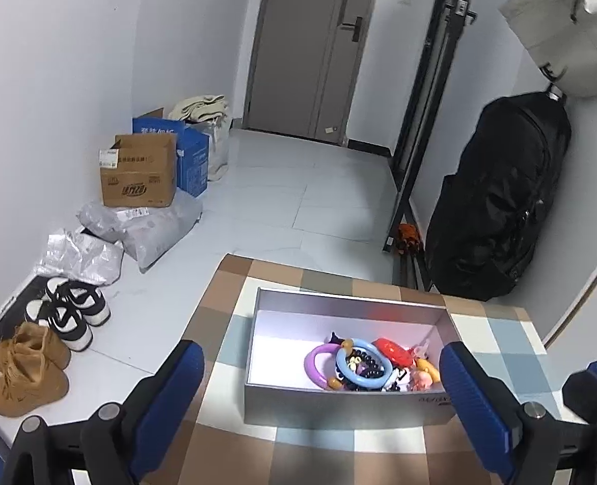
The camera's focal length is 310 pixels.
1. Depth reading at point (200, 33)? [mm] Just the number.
1412
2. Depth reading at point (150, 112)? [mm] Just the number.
1235
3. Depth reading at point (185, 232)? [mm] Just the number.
1121
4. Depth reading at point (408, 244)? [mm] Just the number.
1183
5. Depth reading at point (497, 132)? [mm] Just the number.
476
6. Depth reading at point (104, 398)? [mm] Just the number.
564
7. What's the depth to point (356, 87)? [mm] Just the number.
2195
